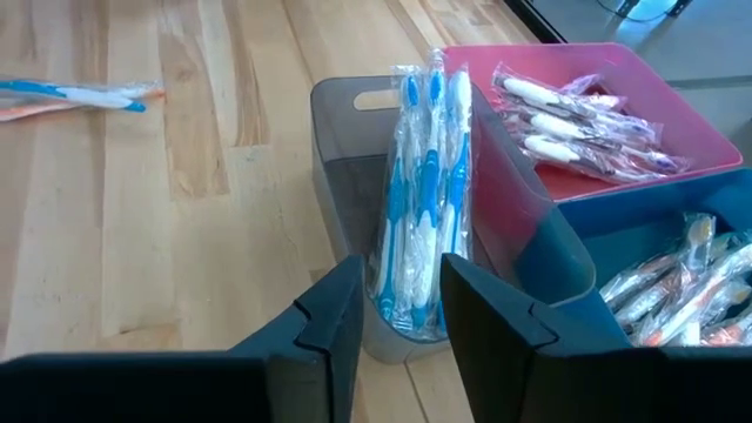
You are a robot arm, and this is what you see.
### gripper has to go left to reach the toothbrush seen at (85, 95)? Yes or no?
Yes

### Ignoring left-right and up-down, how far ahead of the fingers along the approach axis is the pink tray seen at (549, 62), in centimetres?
35.2 centimetres

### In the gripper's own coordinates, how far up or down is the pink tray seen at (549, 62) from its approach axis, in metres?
Up 0.059 metres

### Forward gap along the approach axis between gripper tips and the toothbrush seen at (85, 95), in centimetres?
23.3 centimetres

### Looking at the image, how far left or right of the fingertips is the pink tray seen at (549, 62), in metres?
Right 0.180 metres

